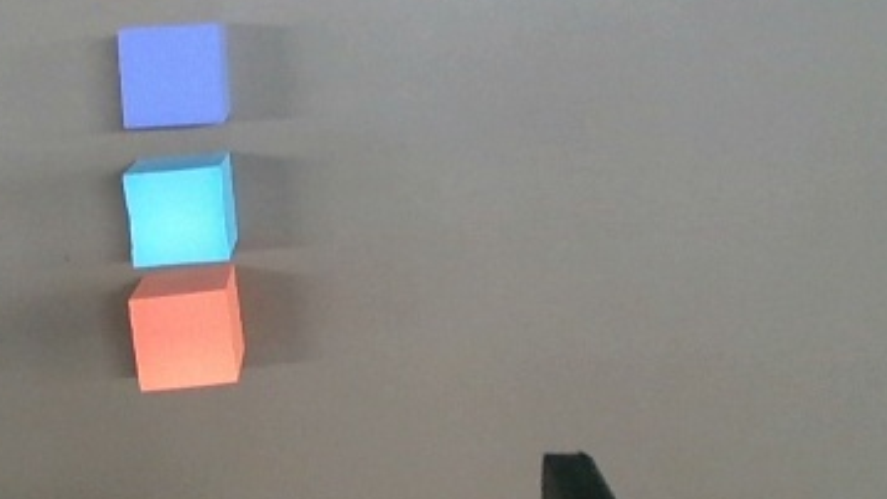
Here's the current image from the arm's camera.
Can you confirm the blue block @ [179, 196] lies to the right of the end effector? no
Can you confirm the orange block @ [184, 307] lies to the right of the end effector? no
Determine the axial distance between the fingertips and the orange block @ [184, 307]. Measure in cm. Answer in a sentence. For the fingertips to be even with the orange block @ [184, 307], the arm must advance 42.7cm.
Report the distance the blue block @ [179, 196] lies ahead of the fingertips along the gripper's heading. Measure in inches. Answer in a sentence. The forward distance from the fingertips along the gripper's axis to the blue block @ [179, 196] is 16.7in.
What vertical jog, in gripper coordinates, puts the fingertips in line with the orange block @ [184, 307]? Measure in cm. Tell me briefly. It's 10.4cm down.
